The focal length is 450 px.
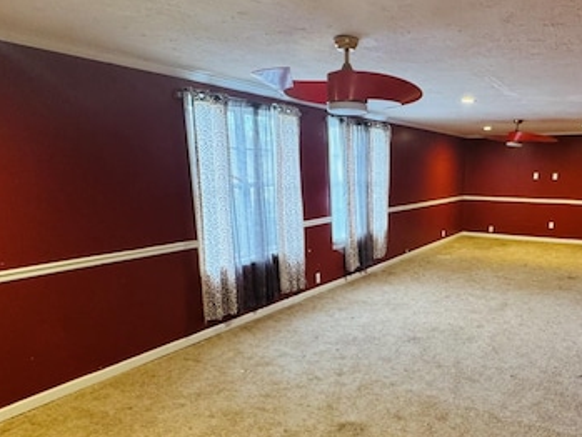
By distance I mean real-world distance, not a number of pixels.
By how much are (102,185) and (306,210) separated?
2050mm

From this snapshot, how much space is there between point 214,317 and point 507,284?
11.4 ft

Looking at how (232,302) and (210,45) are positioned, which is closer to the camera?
(210,45)

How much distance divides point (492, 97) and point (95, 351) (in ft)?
12.3

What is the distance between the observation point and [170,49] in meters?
2.94

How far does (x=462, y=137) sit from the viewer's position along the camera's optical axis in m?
8.28

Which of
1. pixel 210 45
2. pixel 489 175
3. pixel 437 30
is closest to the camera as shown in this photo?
pixel 437 30

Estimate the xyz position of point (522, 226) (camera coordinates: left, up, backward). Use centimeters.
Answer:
(-452, -14, -800)

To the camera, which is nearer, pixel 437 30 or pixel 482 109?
pixel 437 30

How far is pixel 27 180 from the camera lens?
294 cm

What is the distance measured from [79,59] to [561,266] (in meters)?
6.04

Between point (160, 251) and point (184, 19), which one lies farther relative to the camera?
point (160, 251)

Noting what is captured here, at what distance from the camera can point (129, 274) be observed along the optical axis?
11.3 feet

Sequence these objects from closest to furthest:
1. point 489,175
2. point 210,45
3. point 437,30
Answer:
point 437,30 → point 210,45 → point 489,175

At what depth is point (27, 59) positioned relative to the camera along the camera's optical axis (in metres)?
2.92

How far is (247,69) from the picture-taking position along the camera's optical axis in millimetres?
3307

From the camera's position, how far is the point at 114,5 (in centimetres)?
221

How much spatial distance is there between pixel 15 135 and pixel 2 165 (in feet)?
0.60

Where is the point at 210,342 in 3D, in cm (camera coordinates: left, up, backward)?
(60, -103, -383)

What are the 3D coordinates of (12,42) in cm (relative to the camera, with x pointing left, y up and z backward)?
(143, 93, -286)

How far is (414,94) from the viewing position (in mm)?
2249

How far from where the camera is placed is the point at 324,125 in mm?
5004

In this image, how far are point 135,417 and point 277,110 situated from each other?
2.70m
